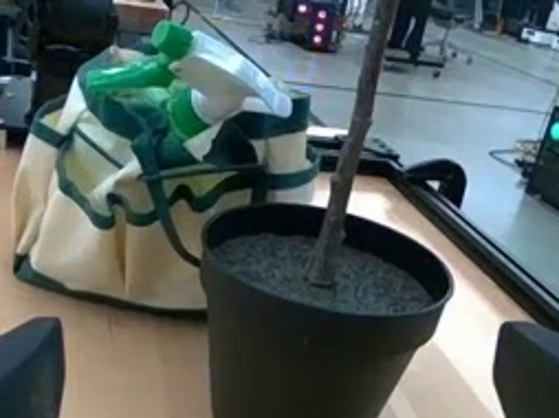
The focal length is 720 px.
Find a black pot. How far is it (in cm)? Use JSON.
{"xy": [309, 364], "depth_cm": 30.4}
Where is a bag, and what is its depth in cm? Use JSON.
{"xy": [119, 194], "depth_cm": 40.1}
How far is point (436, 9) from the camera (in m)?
4.96
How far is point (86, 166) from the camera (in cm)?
42.0
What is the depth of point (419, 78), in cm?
482.9
